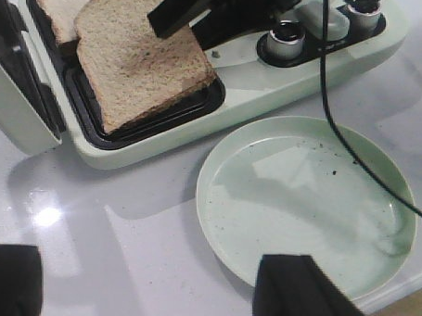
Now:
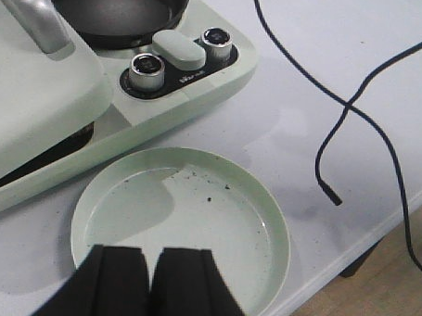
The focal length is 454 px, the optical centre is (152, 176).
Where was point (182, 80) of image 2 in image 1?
[321, 49]
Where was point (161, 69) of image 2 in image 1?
[301, 37]
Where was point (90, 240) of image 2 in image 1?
[212, 197]
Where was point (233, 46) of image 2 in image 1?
[381, 16]
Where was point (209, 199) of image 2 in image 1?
[334, 172]
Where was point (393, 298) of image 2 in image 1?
out of view
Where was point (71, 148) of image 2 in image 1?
[200, 113]
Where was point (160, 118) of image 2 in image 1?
[294, 87]
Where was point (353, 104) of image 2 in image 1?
out of view
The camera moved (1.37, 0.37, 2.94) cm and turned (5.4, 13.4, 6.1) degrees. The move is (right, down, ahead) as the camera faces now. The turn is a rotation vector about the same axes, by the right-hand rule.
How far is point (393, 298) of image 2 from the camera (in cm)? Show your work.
Same point in image 1: out of view, so can't triangulate
Depth by eye ≈ 119.5 cm
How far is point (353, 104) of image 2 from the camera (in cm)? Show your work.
Same point in image 1: out of view, so can't triangulate
Depth by eye ≈ 51.8 cm
